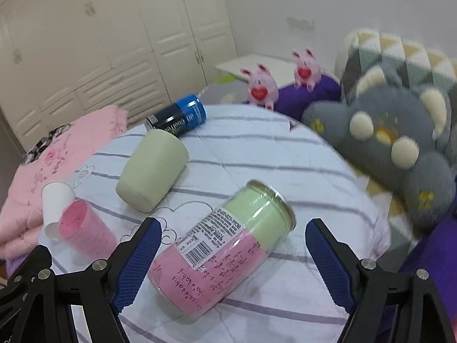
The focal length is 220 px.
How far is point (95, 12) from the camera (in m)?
1.136
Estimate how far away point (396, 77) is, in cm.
49.7
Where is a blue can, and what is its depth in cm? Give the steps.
Pixel: (179, 115)
Edges: (168, 105), (184, 134)
Size in the image = sqrt((184 - 168)^2 + (134 - 105)^2) = 33 px
Physical size ≈ 6.2 cm
Distance from the camera = focal length * physical size / size in the image = 220 * 6.2 / 33 = 41.3 cm
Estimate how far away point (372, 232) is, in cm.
20.7
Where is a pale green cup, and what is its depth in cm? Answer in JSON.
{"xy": [152, 169], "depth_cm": 26.6}
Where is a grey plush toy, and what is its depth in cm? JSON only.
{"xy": [393, 134], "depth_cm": 50.2}
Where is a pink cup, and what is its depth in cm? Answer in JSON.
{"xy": [84, 236], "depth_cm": 19.4}
